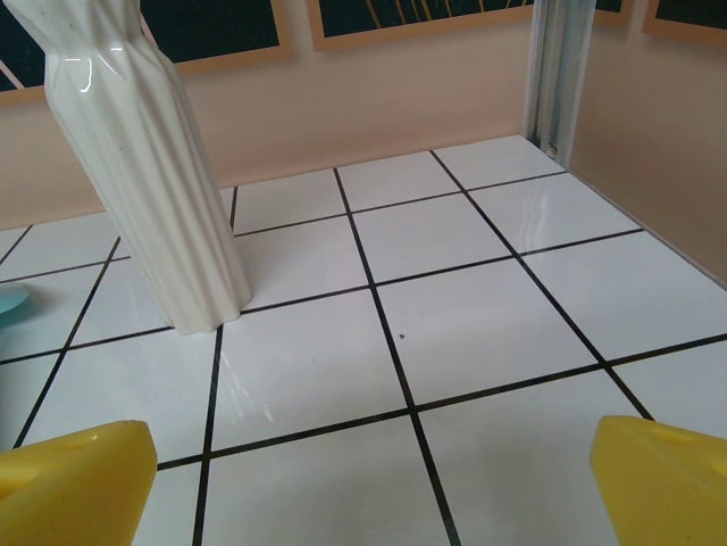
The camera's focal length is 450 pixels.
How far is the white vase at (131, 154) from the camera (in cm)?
21.6
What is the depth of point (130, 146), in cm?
20.5
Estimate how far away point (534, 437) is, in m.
0.20
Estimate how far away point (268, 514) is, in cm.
18.5
